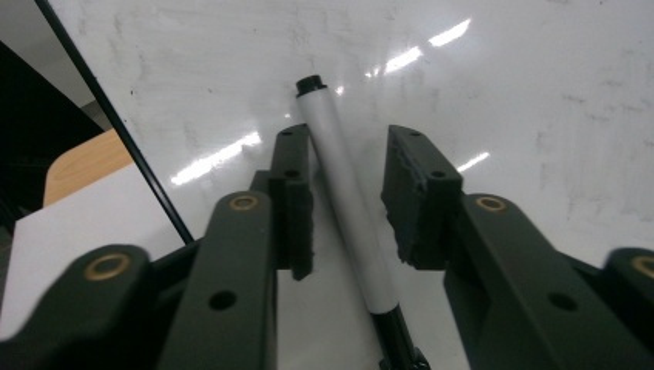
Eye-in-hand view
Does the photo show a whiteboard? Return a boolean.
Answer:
True
